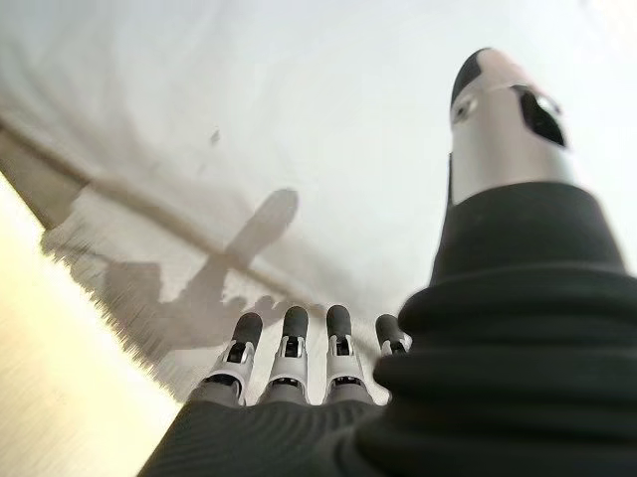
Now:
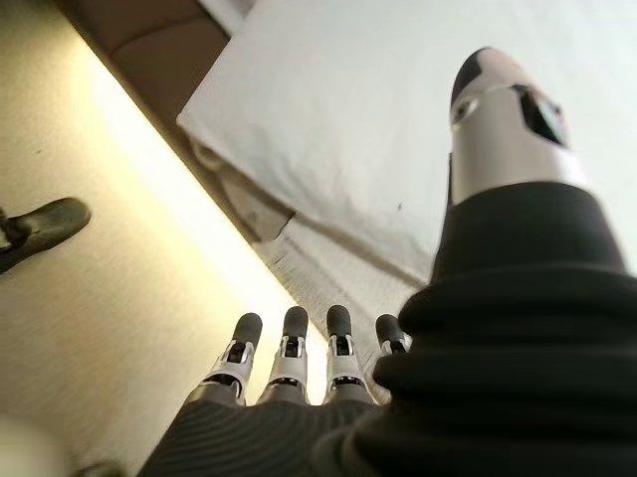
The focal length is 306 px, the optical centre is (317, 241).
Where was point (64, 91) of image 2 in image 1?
out of view
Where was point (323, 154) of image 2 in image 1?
[80, 43]
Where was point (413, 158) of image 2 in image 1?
[231, 61]
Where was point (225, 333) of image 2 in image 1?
[21, 373]
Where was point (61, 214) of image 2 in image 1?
out of view
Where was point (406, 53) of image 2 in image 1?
out of view
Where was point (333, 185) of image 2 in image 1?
[100, 98]
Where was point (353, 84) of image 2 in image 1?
out of view
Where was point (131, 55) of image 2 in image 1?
out of view
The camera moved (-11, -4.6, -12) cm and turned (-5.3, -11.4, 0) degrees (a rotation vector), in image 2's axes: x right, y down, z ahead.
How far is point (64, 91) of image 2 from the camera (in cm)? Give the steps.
In image 1: out of view, so can't triangulate
Depth ~ 59.2 cm
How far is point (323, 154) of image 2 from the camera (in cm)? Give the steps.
In image 1: (80, 43)
Lens distortion: small
Corrected for the turn = (80, 43) rotated by (5.3, 11.4, 0) degrees = (155, 28)
Shift in x = 155 - 323 = -168 px
Pixels from centre = 155 - 317 = -162 px
Depth = (focal length * move right - pixels from centre * move ahead) / shift = (306 * (-11) - (-162) * (-12)) / (-168) = (-3366 - 1944) / (-168) = -5310 / (-168) = 31.6 cm
